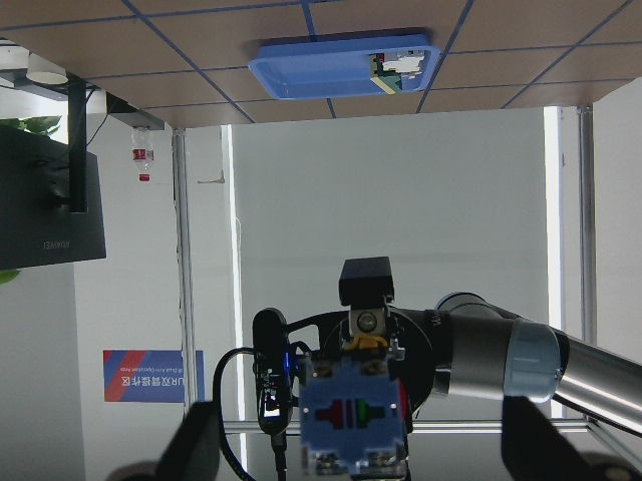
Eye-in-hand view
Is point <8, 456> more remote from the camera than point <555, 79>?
Yep.
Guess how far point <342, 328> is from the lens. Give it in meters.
0.26 meters.
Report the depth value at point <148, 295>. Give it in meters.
2.45 meters.
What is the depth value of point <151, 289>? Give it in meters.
2.45 meters.
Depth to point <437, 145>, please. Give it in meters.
2.34 meters.
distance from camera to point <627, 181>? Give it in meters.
2.23 meters.
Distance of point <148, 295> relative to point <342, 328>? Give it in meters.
2.39 meters.
